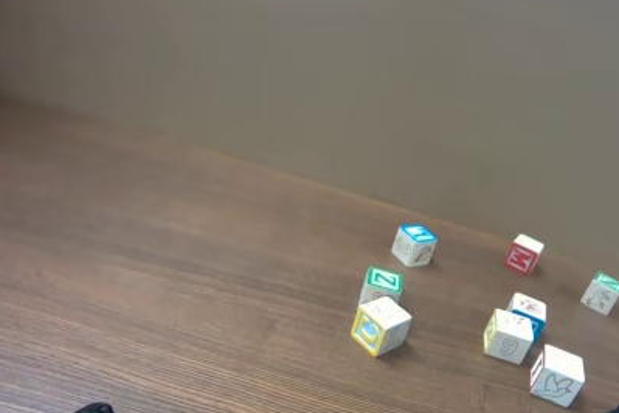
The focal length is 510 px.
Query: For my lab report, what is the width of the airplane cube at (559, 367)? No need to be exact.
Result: about 4 cm
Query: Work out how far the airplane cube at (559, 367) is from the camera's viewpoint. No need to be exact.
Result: about 37 cm
